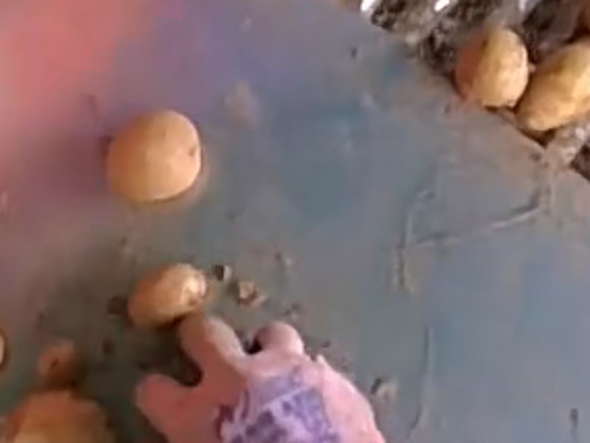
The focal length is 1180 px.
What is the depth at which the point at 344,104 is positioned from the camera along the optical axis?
57.6 cm

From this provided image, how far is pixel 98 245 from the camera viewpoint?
572 mm

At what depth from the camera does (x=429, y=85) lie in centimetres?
57.9

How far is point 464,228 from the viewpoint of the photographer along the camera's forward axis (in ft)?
1.840

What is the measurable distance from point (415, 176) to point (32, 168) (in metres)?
0.186

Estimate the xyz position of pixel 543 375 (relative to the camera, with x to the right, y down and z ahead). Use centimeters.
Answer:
(11.5, 7.1, 54.8)

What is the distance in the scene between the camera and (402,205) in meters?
0.563

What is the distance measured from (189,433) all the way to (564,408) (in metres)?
0.182

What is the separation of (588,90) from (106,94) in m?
0.234

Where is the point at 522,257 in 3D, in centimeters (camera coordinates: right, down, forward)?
(10.8, 1.7, 55.9)

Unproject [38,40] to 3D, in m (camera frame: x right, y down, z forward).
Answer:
(-0.127, -0.090, 0.591)

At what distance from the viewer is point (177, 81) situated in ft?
1.911

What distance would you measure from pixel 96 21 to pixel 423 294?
0.211 m

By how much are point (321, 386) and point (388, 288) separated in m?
0.095

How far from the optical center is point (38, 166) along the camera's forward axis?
58.2cm

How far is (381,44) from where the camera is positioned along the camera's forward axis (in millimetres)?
584

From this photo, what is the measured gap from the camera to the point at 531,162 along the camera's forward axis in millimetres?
567

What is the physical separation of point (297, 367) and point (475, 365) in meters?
0.111
